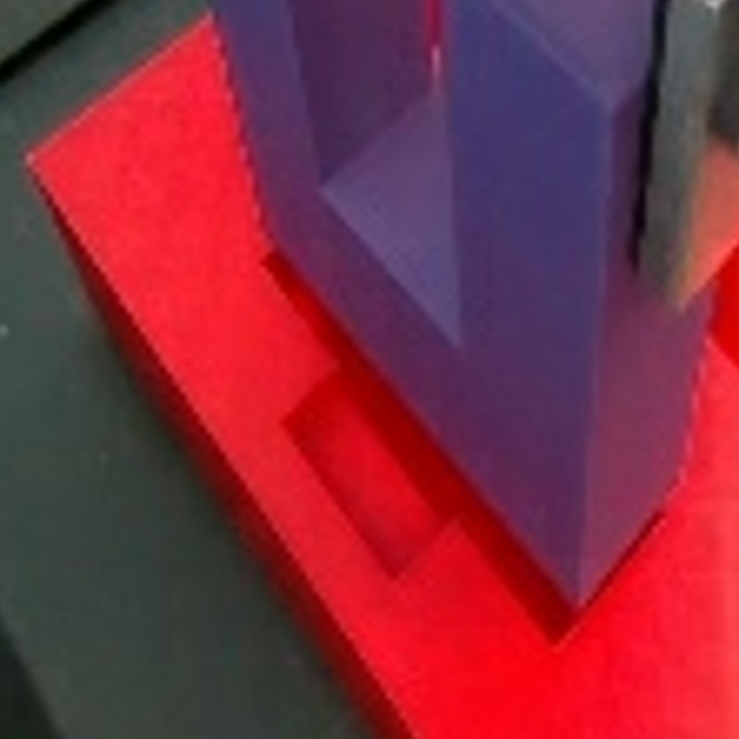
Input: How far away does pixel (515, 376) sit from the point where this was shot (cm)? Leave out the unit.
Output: 16.7
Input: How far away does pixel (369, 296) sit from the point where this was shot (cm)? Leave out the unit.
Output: 20.5
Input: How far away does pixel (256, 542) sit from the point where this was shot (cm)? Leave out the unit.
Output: 26.7
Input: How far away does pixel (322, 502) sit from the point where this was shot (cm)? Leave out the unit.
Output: 23.3
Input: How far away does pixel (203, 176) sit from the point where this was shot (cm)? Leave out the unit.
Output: 27.6
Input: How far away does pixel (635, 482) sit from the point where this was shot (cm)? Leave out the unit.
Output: 17.8
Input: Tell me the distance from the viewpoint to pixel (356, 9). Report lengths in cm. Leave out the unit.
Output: 18.6
